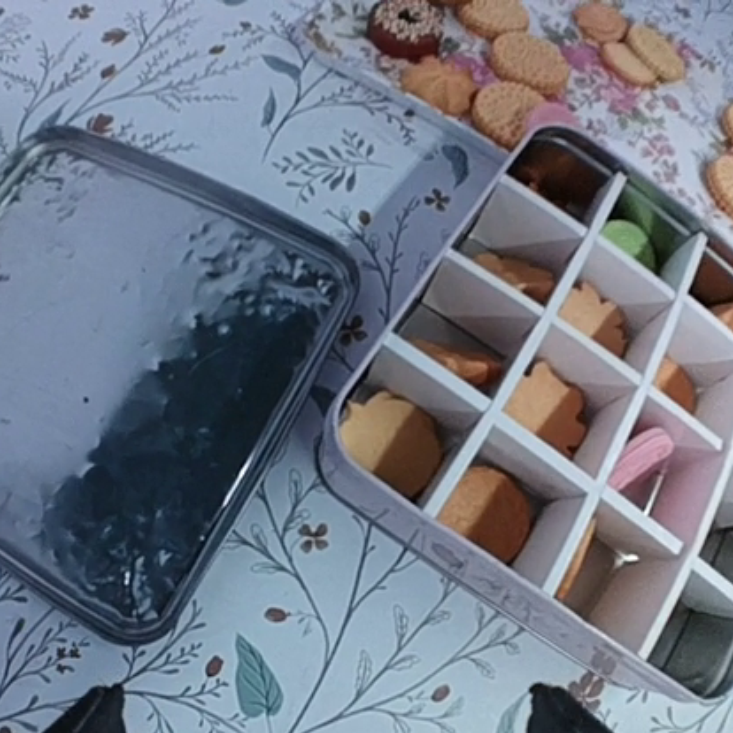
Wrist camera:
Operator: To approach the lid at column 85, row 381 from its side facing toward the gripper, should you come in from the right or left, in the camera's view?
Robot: Right.
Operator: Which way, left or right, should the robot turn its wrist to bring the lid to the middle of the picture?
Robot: Left.
